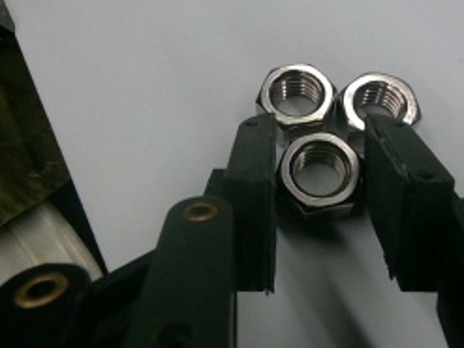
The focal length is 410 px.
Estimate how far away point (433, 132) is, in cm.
12.2
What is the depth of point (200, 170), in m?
0.119
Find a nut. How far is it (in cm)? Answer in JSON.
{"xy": [316, 204], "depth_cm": 8.9}
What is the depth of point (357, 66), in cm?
13.5
